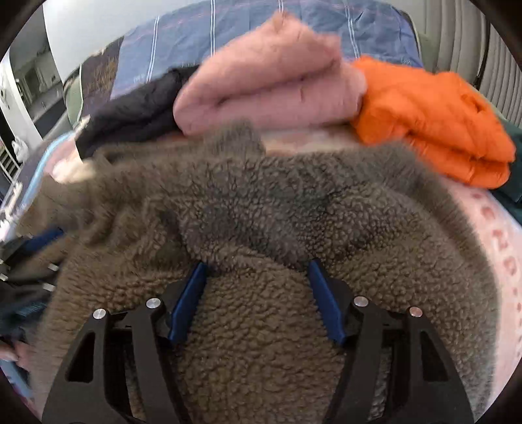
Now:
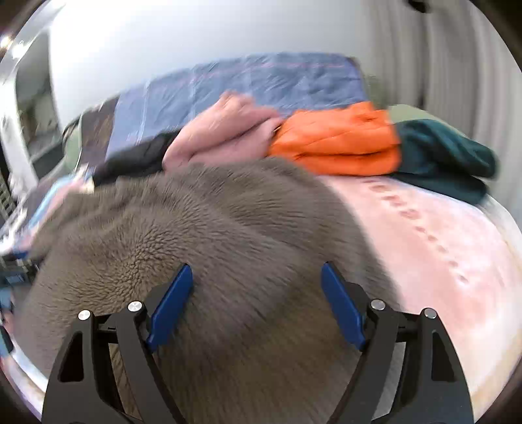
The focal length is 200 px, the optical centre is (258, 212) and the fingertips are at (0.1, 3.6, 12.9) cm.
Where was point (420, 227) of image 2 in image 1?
[515, 288]
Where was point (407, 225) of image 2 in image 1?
[508, 285]
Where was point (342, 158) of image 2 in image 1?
[455, 154]
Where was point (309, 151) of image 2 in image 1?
[425, 133]
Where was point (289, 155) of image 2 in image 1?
[399, 132]
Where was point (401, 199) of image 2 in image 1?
[504, 238]
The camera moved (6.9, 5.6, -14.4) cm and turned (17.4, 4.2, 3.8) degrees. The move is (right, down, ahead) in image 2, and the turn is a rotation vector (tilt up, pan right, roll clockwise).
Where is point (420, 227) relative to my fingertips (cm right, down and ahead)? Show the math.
Match in image 1: (515, 288)
Lens distortion: too large to triangulate
Depth ≈ 18.9 cm
Right of the camera ≈ 20.3 cm
Down from the camera ≈ 1.9 cm
From the fingertips = (right, down, depth) - fingertips = (20.3, 1.9, 18.9) - (0.1, 3.6, 12.9) = (20.2, -1.7, 6.0) cm
Between the fingers? no
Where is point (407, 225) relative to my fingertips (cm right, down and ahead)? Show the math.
Match in image 1: (508, 285)
Lens distortion: too large to triangulate
Depth ≈ 19.7 cm
Right of the camera ≈ 18.5 cm
Down from the camera ≈ 1.7 cm
From the fingertips = (right, down, depth) - fingertips = (18.5, 1.7, 19.7) - (0.1, 3.6, 12.9) = (18.4, -1.9, 6.8) cm
Between the fingers? no
